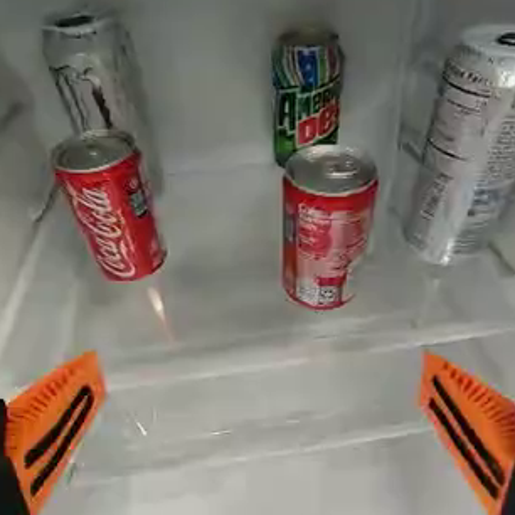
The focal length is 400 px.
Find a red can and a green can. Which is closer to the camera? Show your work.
Red can: pixel (98, 164), depth ≈ 25.8 cm
Green can: pixel (307, 54), depth ≈ 33.8 cm
Compare the depths: 25.8 < 33.8
Closer: red can
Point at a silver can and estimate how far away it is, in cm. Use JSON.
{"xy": [505, 68], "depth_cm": 21.6}
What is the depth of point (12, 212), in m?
0.336
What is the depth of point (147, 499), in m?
0.556
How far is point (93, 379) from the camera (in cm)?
17.0
